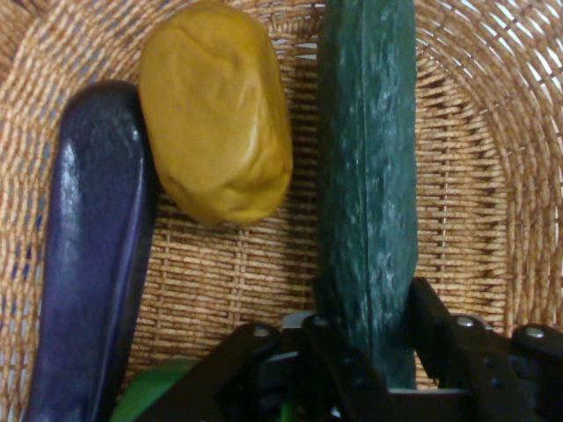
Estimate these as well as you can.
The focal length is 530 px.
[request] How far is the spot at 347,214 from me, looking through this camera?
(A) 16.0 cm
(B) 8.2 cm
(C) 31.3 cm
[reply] (A)
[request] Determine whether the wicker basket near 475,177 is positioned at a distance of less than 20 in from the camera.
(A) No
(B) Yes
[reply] (B)
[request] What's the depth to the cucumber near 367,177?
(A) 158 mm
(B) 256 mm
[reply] (A)
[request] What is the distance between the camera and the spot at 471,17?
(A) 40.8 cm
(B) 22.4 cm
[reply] (B)
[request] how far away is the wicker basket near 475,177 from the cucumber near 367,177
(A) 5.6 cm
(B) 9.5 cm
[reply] (B)
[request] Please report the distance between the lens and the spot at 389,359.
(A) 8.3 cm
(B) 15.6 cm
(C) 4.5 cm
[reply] (B)
